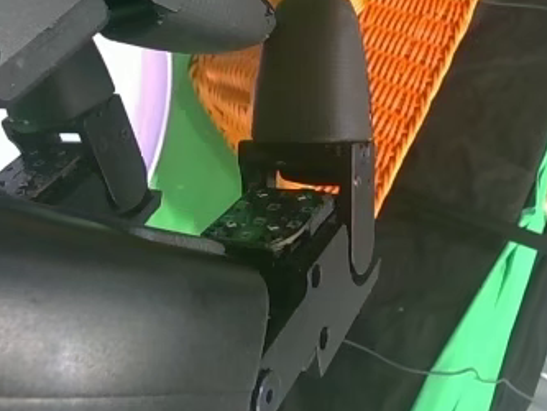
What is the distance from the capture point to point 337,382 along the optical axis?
0.91 metres

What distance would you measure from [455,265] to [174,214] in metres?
0.65

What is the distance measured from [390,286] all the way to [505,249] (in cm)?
17.7

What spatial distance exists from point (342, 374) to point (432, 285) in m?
0.18

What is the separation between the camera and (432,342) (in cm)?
90.1

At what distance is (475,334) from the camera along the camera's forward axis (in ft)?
3.05

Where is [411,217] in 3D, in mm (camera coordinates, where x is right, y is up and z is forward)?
(214, -17, 999)

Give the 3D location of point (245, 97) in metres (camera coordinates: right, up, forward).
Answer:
(-0.015, 0.056, 0.328)

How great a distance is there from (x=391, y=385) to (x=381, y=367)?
0.03m

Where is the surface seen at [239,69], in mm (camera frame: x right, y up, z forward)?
(-18, 72, 332)

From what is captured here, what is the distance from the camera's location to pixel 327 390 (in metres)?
0.91

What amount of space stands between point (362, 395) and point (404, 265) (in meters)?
0.20

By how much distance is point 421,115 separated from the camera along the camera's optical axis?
0.48 meters

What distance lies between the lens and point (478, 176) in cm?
100.9

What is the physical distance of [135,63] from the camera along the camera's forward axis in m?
0.31

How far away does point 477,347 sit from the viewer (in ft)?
3.09

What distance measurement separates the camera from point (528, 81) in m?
1.07
